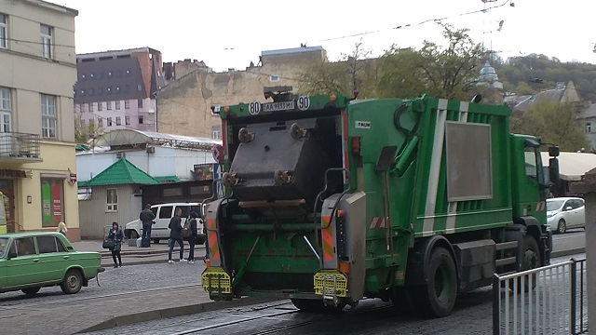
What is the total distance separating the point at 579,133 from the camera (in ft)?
207

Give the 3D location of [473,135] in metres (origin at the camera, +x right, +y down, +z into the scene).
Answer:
(2.81, -0.51, 12.91)

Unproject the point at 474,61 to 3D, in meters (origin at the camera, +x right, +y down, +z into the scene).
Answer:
(8.69, -5.20, 39.75)

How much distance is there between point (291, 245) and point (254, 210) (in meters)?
0.71

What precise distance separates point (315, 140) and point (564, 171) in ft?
119

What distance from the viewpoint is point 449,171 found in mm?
12266

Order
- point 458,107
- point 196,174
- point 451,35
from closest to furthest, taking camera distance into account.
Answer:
1. point 458,107
2. point 451,35
3. point 196,174

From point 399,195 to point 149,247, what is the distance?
23.4 metres

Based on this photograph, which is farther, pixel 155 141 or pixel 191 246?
pixel 155 141

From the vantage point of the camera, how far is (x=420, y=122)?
11.6 metres

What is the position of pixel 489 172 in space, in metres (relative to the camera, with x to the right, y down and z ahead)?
(3.17, 0.08, 13.35)

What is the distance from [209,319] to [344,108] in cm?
425

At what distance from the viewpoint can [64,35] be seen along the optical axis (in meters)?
36.4

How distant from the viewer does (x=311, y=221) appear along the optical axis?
10844mm

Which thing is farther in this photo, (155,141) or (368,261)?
(155,141)

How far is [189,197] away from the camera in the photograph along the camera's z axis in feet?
130

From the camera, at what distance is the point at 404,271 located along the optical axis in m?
11.3

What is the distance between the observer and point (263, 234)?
448 inches

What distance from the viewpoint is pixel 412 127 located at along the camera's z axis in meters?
11.5

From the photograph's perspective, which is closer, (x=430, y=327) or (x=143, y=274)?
(x=430, y=327)

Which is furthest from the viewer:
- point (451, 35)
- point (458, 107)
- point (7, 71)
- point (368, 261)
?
point (451, 35)

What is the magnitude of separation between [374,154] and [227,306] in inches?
182

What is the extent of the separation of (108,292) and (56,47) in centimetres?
2128
